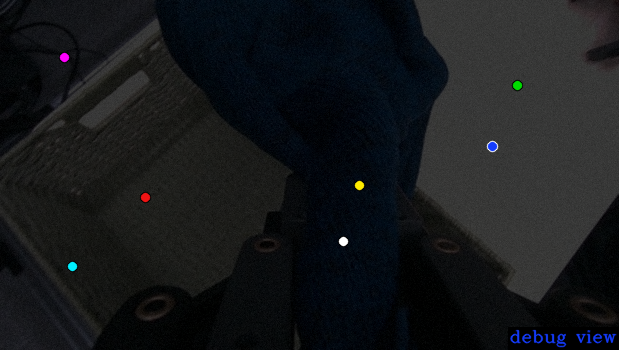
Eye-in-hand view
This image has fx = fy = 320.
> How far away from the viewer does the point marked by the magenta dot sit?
The image puts the point marked by the magenta dot at a depth of 1.216 m.
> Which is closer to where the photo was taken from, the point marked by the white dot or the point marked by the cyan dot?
Between the point marked by the white dot and the point marked by the cyan dot, the one closer to the camera is the point marked by the white dot.
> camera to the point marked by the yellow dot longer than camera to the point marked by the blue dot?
No
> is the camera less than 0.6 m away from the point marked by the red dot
Yes
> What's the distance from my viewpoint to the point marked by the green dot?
The distance from the camera to the point marked by the green dot is 0.408 m.
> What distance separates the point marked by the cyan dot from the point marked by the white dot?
The point marked by the cyan dot and the point marked by the white dot sit about 0.304 m from each other.
